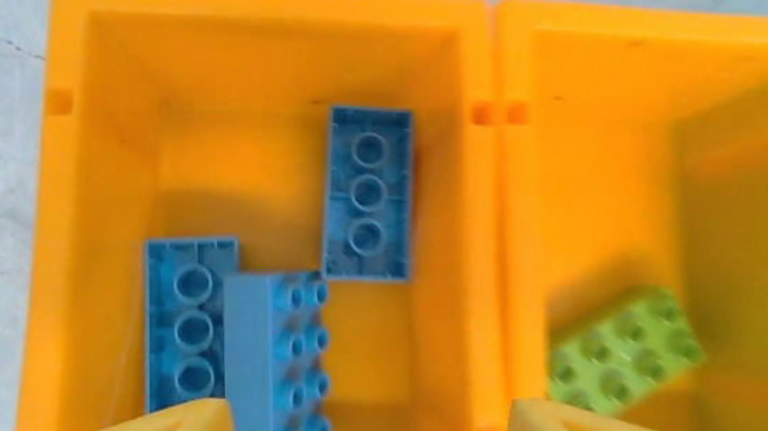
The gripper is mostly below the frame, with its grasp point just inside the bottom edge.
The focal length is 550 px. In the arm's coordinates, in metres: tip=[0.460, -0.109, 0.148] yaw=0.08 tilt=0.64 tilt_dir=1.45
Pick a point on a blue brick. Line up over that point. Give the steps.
Blue brick: at (371, 140)
Where the gripper would land: (325, 369)
Gap right in the picture ≈ 0.016 m
Gap up in the picture ≈ 0.082 m
Picture right, in the arm's axes = (cos(yaw), sin(yaw)) = (cos(0.08), sin(0.08)) = (0.997, 0.080)
Picture up, in the arm's axes = (-sin(yaw), cos(yaw)) = (-0.080, 0.997)
Move = gap right × picture right + gap up × picture up = 0.016 × (0.997, 0.080) + 0.082 × (-0.080, 0.997) = (0.009, 0.083) m
Target = tip + move = (0.460, -0.109) + (0.009, 0.083) = (0.469, -0.026) m
Length of the move = √(0.009² + 0.083²) = 0.083 m
Lined up already (within 0.02 m)? 0.083 ≥ 0.02, so no
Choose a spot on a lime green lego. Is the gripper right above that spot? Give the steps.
Lime green lego: at (617, 357)
Where the gripper would land: (325, 369)
Gap right in the picture ≈ 0.110 m
Gap up in the picture ≈ 0.002 m
Picture right, in the arm's axes = (cos(yaw), sin(yaw)) = (cos(0.08), sin(0.08)) = (0.997, 0.080)
Picture up, in the arm's axes = (-sin(yaw), cos(yaw)) = (-0.080, 0.997)
Move = gap right × picture right + gap up × picture up = 0.110 × (0.997, 0.080) + 0.002 × (-0.080, 0.997) = (0.110, 0.011) m
Target = tip + move = (0.460, -0.109) + (0.110, 0.011) = (0.570, -0.098) m
Length of the move = √(0.110² + 0.011²) = 0.111 m
Lined up (within 0.02 m)? 0.111 ≥ 0.02, so no
